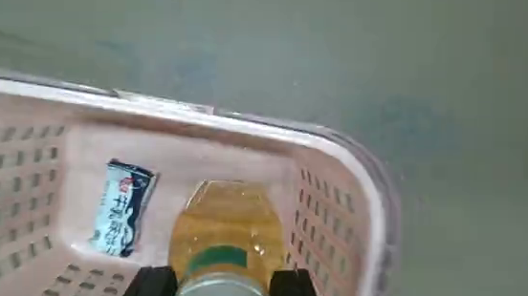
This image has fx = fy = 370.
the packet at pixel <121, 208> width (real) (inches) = 1.6
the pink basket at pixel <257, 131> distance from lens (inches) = 8.3
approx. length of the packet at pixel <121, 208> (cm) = 9.1
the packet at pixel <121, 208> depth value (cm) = 35.7
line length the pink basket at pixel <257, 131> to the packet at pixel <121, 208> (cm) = 20.4
